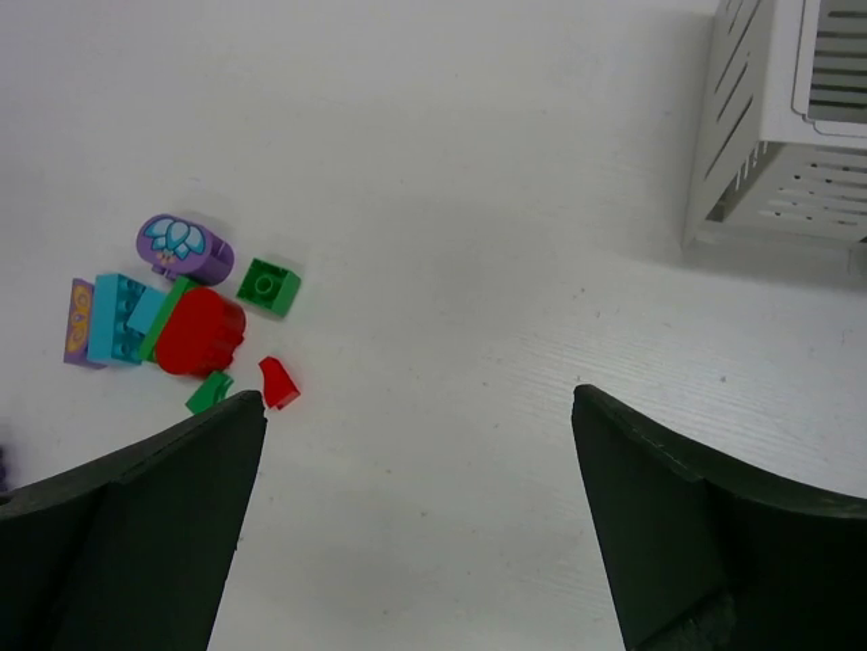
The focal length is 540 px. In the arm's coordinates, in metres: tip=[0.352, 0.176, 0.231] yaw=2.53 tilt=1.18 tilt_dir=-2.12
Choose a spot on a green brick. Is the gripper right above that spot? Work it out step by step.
Green brick: at (182, 285)
Where the gripper would land: (483, 454)
Error right in the picture ≈ -0.202 m
Error up in the picture ≈ 0.117 m
Picture right, in the arm's axes = (cos(yaw), sin(yaw)) = (cos(2.53), sin(2.53)) = (-0.819, 0.574)
Picture up, in the arm's axes = (-sin(yaw), cos(yaw)) = (-0.574, -0.819)
Move = error right · picture right + error up · picture up = -0.202 · (-0.819, 0.574) + 0.117 · (-0.574, -0.819) = (0.098, -0.212) m
Goal = tip + move = (0.352, 0.176) + (0.098, -0.212) = (0.450, -0.036) m
Distance to move = √(0.098² + (-0.212)²) = 0.234 m
Lined up (within 0.02 m)? 0.234 ≥ 0.02, so no
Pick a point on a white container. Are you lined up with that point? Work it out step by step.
White container: at (780, 149)
Where the gripper would land: (483, 454)
Error right in the picture ≈ 0.148 m
Error up in the picture ≈ 0.118 m
Picture right, in the arm's axes = (cos(yaw), sin(yaw)) = (cos(2.53), sin(2.53)) = (-0.819, 0.574)
Picture up, in the arm's axes = (-sin(yaw), cos(yaw)) = (-0.574, -0.819)
Move = error right · picture right + error up · picture up = 0.148 · (-0.819, 0.574) + 0.118 · (-0.574, -0.819) = (-0.189, -0.012) m
Goal = tip + move = (0.352, 0.176) + (-0.189, -0.012) = (0.163, 0.164) m
Distance to move = √((-0.189)² + (-0.012)²) = 0.189 m
Lined up (within 0.02 m)? 0.189 ≥ 0.02, so no
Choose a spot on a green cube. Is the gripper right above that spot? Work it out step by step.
Green cube: at (268, 285)
Where the gripper would land: (483, 454)
Error right in the picture ≈ -0.147 m
Error up in the picture ≈ 0.121 m
Picture right, in the arm's axes = (cos(yaw), sin(yaw)) = (cos(2.53), sin(2.53)) = (-0.819, 0.574)
Picture up, in the arm's axes = (-sin(yaw), cos(yaw)) = (-0.574, -0.819)
Move = error right · picture right + error up · picture up = -0.147 · (-0.819, 0.574) + 0.121 · (-0.574, -0.819) = (0.051, -0.183) m
Goal = tip + move = (0.352, 0.176) + (0.051, -0.183) = (0.403, -0.007) m
Distance to move = √(0.051² + (-0.183)²) = 0.190 m
Lined up (within 0.02 m)? 0.190 ≥ 0.02, so no
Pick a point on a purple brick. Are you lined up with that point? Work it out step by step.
Purple brick: at (83, 290)
Where the gripper would land: (483, 454)
Error right in the picture ≈ -0.283 m
Error up in the picture ≈ 0.119 m
Picture right, in the arm's axes = (cos(yaw), sin(yaw)) = (cos(2.53), sin(2.53)) = (-0.819, 0.574)
Picture up, in the arm's axes = (-sin(yaw), cos(yaw)) = (-0.574, -0.819)
Move = error right · picture right + error up · picture up = -0.283 · (-0.819, 0.574) + 0.119 · (-0.574, -0.819) = (0.163, -0.260) m
Goal = tip + move = (0.352, 0.176) + (0.163, -0.260) = (0.515, -0.084) m
Distance to move = √(0.163² + (-0.260)²) = 0.307 m
Lined up (within 0.02 m)? 0.307 ≥ 0.02, so no
